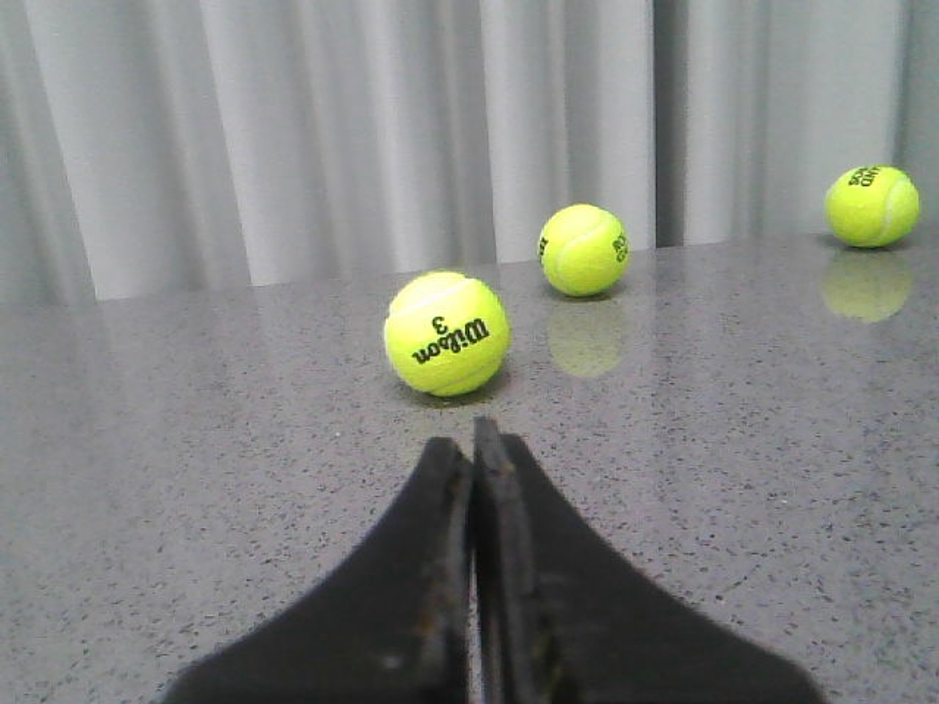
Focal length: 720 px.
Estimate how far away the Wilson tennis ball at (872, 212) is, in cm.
56.9
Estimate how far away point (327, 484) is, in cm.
32.1
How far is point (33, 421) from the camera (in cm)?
42.3
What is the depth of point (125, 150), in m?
0.63
